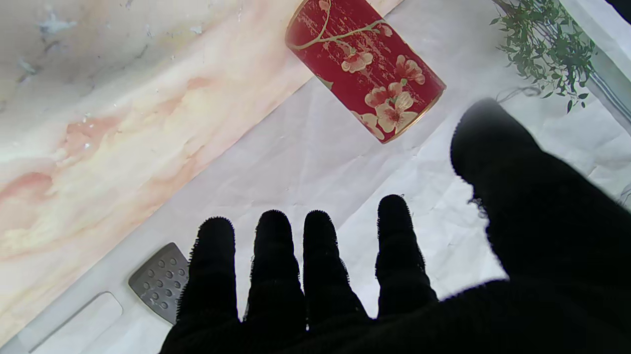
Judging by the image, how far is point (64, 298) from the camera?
0.37 metres

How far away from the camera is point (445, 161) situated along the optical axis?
53.9 cm

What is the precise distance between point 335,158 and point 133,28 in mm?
376

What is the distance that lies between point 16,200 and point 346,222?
400 millimetres

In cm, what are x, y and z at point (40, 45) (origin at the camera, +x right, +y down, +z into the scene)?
(-13.1, -6.3, 12.9)

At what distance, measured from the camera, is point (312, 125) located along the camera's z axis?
50.2 cm

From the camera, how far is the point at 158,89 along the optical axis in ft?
0.72

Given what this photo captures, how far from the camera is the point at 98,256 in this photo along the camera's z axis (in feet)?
1.24

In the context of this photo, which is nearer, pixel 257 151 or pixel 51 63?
pixel 51 63

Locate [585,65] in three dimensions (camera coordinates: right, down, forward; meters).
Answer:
(0.647, -0.268, 0.626)

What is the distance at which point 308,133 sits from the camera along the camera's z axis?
49.9 cm

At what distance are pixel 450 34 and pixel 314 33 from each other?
44.2 centimetres

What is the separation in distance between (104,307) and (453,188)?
603mm

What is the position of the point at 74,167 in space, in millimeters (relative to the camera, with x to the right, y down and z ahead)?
(-189, -8, 214)

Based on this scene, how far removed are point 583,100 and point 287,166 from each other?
0.73 meters

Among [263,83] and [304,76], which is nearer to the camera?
[263,83]

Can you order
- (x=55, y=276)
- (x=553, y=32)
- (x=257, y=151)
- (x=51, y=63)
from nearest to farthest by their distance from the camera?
(x=51, y=63), (x=55, y=276), (x=257, y=151), (x=553, y=32)

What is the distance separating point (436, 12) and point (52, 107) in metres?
0.66

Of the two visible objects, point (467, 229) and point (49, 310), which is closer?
point (49, 310)

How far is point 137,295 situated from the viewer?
38.7cm

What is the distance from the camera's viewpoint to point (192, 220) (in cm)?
42.6

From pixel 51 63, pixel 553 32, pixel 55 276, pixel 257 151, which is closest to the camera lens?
pixel 51 63

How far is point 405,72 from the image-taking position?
0.27m
